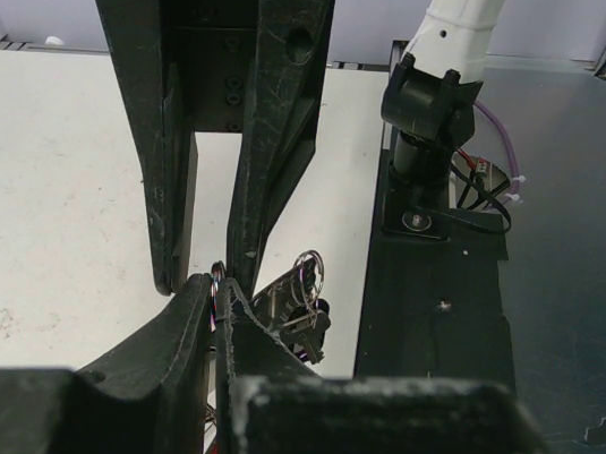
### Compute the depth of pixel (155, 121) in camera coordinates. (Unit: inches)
~5.7 inches.

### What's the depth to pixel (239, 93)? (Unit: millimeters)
~185 millimeters.

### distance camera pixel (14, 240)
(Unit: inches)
~21.2 inches.

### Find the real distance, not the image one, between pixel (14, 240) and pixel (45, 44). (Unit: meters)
~0.527 meters.

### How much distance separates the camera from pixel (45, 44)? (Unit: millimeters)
~883 millimeters.

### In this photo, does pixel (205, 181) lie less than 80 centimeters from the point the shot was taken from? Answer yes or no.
Yes.

